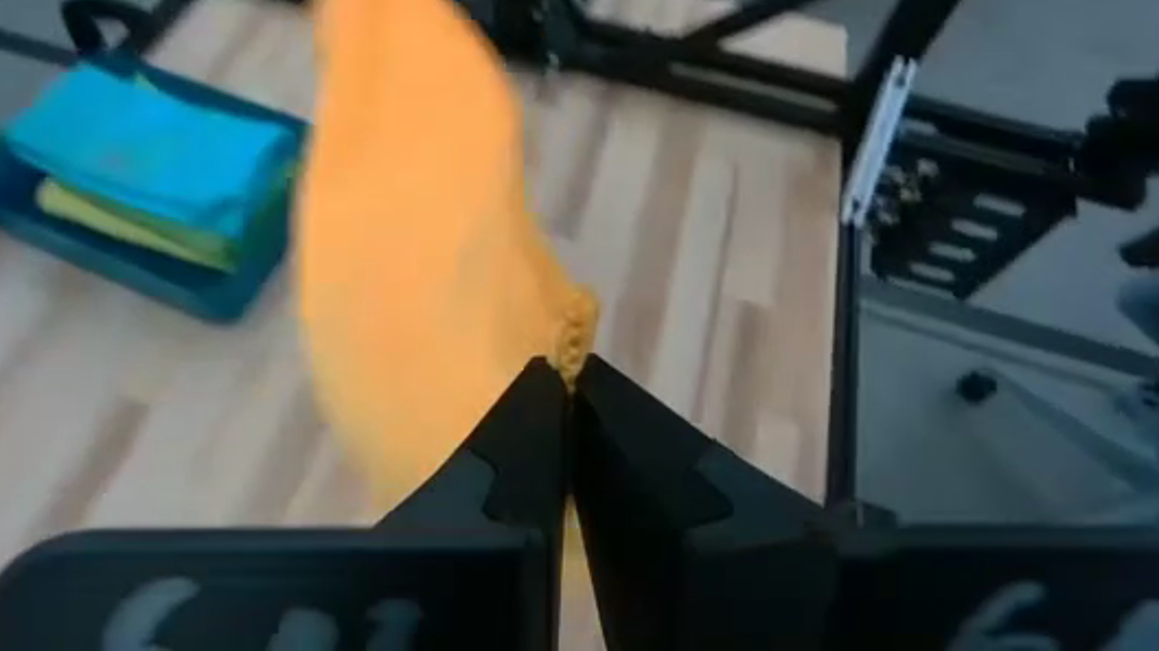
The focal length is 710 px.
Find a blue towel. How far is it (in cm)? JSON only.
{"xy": [174, 158], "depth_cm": 56.1}
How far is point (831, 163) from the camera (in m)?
0.718
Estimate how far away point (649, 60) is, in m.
0.743
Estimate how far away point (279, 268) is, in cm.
60.7
